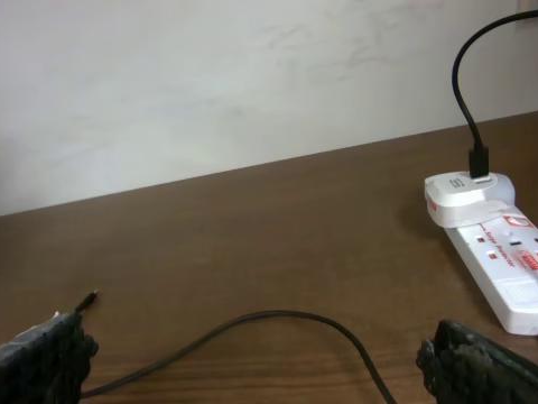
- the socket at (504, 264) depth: 28.4 centimeters
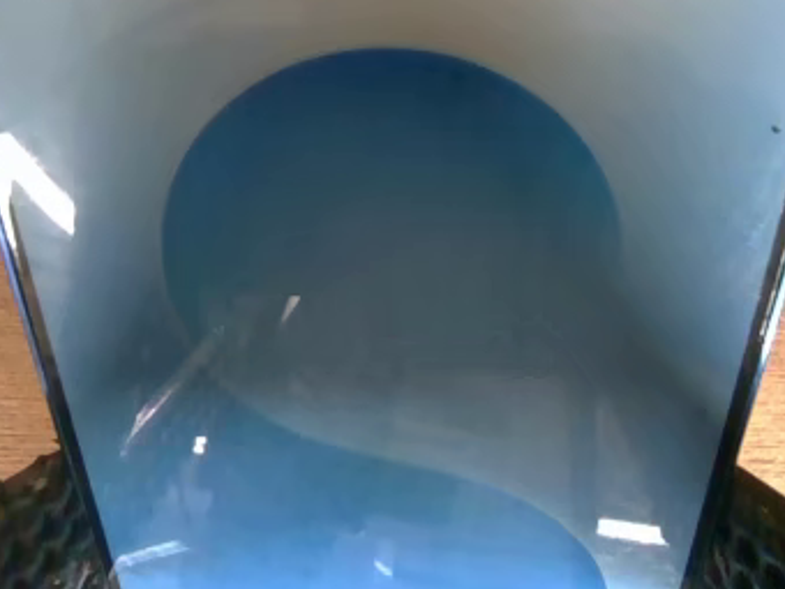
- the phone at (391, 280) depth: 7.2 centimeters
